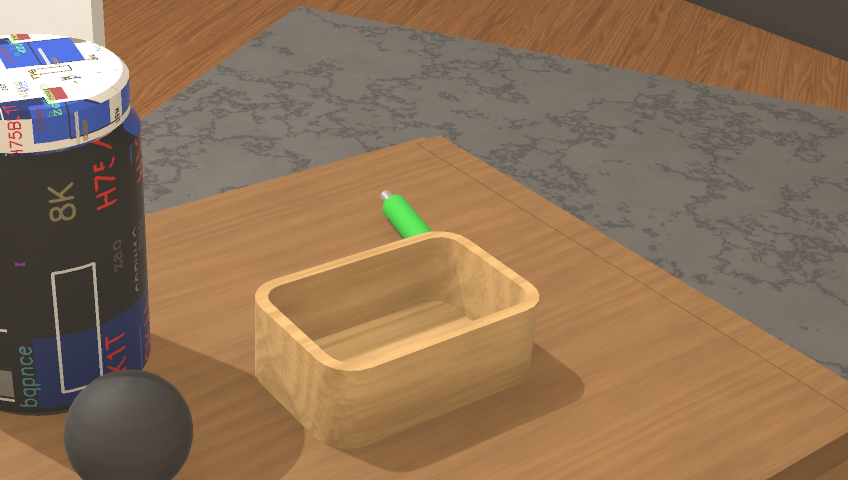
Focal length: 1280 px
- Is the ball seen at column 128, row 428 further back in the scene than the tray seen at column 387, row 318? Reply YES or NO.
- NO
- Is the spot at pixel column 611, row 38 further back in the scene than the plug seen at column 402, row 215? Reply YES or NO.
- YES
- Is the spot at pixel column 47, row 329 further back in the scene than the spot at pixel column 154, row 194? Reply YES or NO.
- NO
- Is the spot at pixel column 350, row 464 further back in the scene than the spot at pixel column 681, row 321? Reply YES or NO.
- NO
